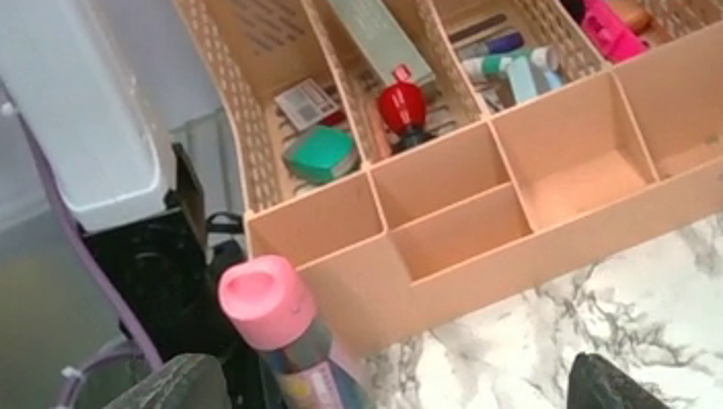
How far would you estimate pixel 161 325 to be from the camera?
54.5 cm

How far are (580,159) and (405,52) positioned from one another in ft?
0.588

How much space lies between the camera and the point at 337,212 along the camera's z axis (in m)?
0.563

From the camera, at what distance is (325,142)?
70.7 cm

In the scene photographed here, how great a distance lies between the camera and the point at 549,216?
56.6 centimetres

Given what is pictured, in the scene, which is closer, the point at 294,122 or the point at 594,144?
the point at 594,144

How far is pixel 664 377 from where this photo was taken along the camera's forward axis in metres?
0.474

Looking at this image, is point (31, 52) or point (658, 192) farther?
point (658, 192)

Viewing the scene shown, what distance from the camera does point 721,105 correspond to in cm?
56.4

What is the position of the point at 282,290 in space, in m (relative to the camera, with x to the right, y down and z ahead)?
(-0.039, 0.044, 0.450)

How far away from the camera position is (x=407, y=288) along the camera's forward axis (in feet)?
1.755

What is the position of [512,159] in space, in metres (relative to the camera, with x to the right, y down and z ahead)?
(0.097, -0.028, 0.565)

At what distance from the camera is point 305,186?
0.712m

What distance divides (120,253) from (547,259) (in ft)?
0.826

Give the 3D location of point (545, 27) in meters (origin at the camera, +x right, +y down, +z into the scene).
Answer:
(0.143, -0.135, 0.686)

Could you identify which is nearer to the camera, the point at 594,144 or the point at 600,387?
the point at 600,387

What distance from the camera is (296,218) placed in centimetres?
56.1

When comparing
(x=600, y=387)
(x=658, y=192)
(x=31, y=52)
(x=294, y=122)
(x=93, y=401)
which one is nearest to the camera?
(x=600, y=387)

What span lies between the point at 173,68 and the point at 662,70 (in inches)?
17.42

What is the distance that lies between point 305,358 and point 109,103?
0.164 meters

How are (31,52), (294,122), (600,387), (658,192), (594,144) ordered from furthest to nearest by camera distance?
(294,122), (594,144), (658,192), (31,52), (600,387)

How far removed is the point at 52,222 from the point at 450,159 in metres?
0.419

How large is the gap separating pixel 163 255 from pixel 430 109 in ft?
0.875
